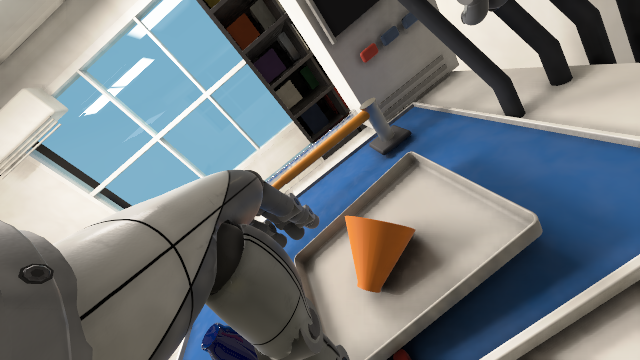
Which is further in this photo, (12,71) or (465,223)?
(12,71)

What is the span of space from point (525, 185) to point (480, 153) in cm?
10.5

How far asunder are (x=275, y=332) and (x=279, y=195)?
0.281 feet

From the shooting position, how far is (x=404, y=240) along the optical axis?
30.2 centimetres

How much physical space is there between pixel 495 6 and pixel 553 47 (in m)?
0.402

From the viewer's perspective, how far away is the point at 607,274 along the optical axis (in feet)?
0.721

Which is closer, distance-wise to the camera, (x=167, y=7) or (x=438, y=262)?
(x=438, y=262)

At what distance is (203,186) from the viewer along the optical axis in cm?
9.2

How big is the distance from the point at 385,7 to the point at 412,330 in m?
0.725

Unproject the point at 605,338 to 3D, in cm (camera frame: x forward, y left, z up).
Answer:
(20.2, -24.7, -13.7)

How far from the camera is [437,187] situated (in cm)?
36.8

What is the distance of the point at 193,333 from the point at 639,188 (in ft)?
2.616

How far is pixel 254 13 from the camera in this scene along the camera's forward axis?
211.1cm

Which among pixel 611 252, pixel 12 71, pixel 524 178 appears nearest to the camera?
pixel 611 252

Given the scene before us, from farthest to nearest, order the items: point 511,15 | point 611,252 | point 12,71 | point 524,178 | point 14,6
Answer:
point 12,71 > point 14,6 > point 511,15 > point 524,178 > point 611,252

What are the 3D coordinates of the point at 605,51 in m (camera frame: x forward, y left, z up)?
(0.418, -0.510, 0.230)

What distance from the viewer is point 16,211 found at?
111.58 inches

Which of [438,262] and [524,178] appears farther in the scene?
[524,178]

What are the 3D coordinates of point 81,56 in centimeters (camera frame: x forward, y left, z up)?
(239.9, 244.5, 126.6)

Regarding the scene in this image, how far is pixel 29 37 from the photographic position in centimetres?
227.3

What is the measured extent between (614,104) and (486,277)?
1.134 ft

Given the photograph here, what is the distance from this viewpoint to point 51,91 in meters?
2.458

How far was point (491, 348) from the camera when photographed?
0.760 feet
